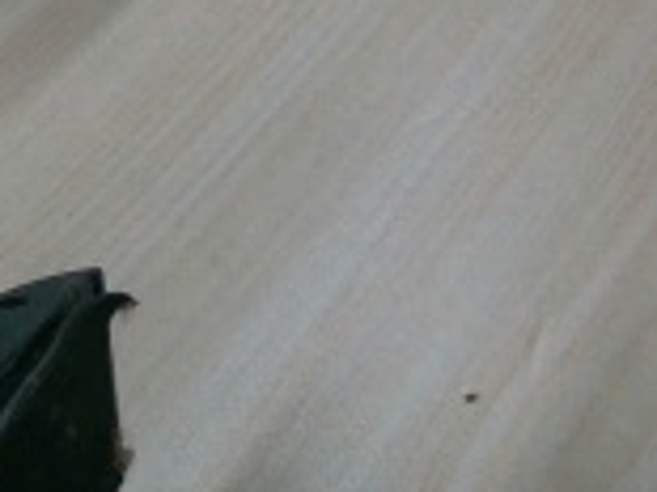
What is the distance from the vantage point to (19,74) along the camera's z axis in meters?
0.169

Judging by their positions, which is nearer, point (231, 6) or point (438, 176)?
point (438, 176)

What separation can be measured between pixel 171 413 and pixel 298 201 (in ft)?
0.129

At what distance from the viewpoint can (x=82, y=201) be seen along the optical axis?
15.4 centimetres

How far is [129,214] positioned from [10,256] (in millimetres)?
20

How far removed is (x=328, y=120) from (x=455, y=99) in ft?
0.073

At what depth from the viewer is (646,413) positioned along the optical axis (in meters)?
0.128

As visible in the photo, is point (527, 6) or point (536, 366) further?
point (527, 6)

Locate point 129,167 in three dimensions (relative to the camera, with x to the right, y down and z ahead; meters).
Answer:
(-0.033, -0.013, 0.156)

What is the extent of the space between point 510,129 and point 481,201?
1.5cm

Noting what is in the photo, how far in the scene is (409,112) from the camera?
0.157 metres

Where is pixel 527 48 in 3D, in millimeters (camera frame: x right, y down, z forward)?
(36, -35, 162)

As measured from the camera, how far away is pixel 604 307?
137mm

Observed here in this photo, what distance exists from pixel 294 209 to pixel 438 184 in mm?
24

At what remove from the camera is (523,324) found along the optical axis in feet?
0.448

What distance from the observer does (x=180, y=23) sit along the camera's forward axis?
0.171 metres

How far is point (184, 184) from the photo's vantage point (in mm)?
154

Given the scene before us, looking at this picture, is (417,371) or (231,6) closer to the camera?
(417,371)

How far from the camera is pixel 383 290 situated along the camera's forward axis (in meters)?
0.141

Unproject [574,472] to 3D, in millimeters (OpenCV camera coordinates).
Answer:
(34, 31, 125)

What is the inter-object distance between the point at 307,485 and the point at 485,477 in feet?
0.081
